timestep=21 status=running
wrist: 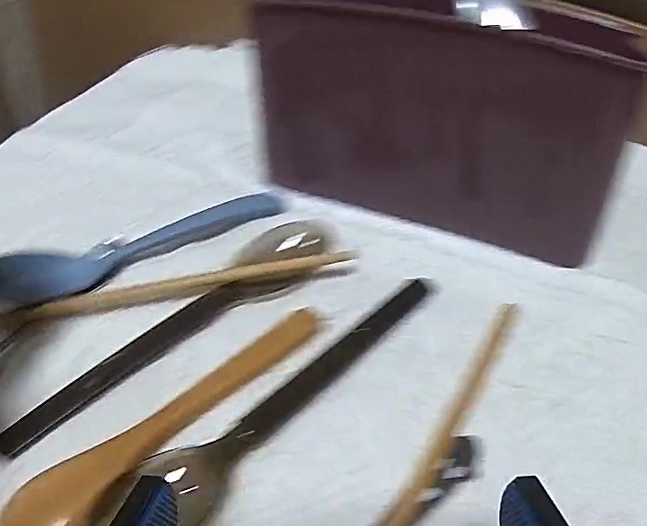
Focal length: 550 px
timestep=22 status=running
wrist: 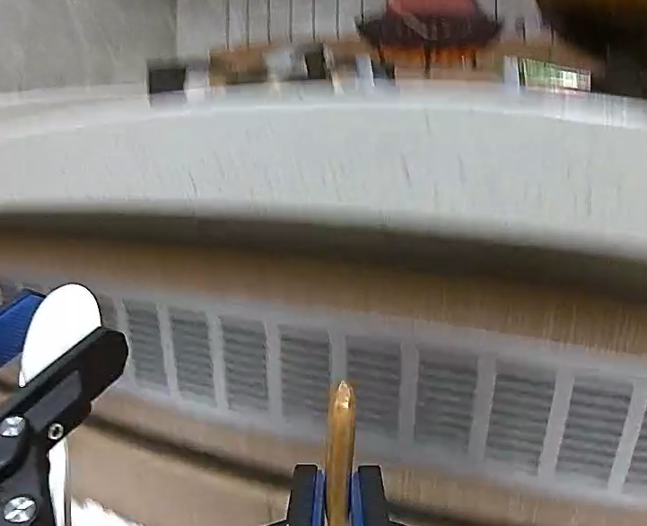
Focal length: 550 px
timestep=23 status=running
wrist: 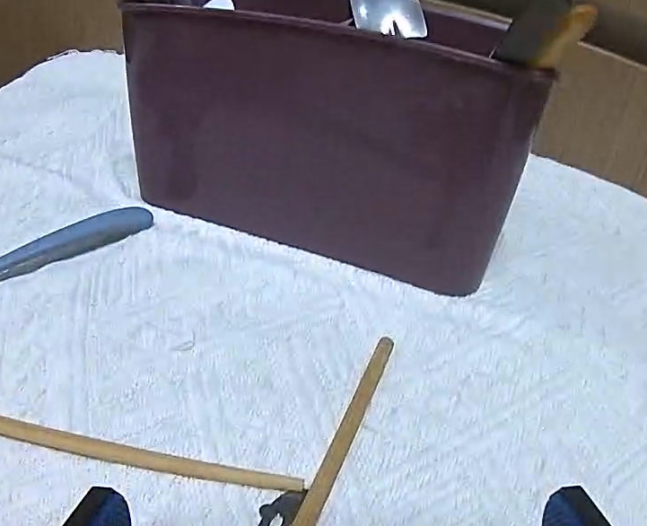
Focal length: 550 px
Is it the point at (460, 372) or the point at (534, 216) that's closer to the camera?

The point at (460, 372) is closest.

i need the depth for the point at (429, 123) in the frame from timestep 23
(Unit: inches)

Depth: 7.7 inches.

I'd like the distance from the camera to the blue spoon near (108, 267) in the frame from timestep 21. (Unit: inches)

Close to 9.7 inches.

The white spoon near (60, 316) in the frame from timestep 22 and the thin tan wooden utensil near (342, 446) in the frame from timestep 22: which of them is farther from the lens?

That would be the white spoon.

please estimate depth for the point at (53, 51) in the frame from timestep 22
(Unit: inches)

It's roughly 27.1 inches from the lens.

